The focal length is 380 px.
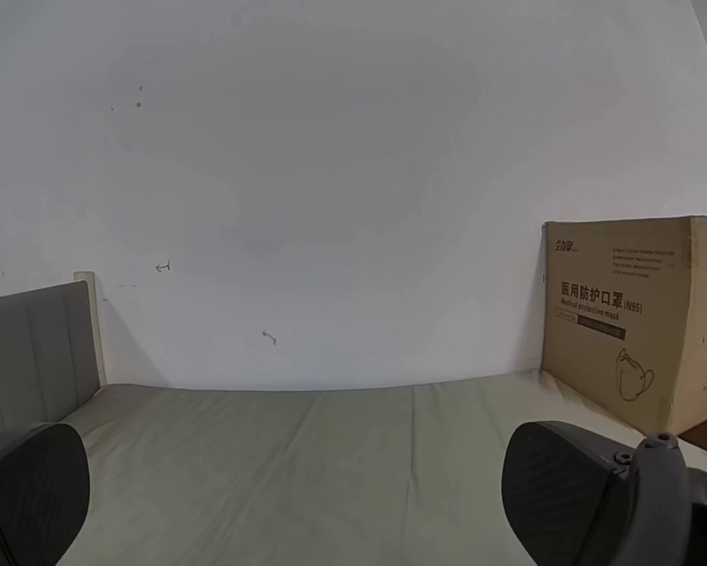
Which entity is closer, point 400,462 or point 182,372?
point 400,462

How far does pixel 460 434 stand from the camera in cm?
84.3

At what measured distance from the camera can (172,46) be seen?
0.984m

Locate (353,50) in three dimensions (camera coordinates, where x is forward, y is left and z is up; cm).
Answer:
(104.6, -2.2, 73.2)

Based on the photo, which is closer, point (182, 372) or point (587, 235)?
point (587, 235)

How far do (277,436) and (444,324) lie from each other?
0.616m

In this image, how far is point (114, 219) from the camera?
1.040 metres

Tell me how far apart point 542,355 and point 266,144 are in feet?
3.819

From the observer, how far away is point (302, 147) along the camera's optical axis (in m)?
1.073

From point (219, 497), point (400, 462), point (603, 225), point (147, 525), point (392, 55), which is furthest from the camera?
point (392, 55)

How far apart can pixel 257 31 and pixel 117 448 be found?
127.6 centimetres

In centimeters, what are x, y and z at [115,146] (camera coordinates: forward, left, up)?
(100.9, 77.5, 44.1)

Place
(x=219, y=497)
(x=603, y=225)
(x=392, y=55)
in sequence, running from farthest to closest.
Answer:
1. (x=392, y=55)
2. (x=603, y=225)
3. (x=219, y=497)

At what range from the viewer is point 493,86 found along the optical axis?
1093mm

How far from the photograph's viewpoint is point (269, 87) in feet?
3.409

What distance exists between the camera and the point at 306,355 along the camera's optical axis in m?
1.151

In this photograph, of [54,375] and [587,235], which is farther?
[587,235]

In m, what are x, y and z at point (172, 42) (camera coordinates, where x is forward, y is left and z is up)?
(0.981, 0.590, 0.804)

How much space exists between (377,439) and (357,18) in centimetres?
123.8

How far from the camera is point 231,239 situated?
1088mm

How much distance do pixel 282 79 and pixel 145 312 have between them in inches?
34.19

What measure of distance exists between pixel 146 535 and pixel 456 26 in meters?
1.569

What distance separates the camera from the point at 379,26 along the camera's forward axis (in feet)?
3.415
